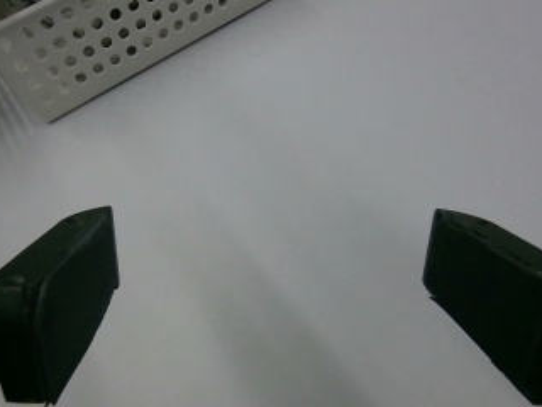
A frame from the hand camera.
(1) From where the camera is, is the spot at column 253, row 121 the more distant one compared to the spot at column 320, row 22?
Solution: No
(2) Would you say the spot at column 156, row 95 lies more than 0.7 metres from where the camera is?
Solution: No
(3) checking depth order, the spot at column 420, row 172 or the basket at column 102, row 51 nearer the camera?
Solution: The spot at column 420, row 172
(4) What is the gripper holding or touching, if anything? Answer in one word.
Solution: Nothing
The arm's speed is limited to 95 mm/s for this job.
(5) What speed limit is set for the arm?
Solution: The arm's speed limit is 95 mm/s.
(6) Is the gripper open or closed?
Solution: The gripper is open, with its two dark fingers spread apart.
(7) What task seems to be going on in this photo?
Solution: The gripper is over a pale surface near a perforated container, but the exact task isn't clear.
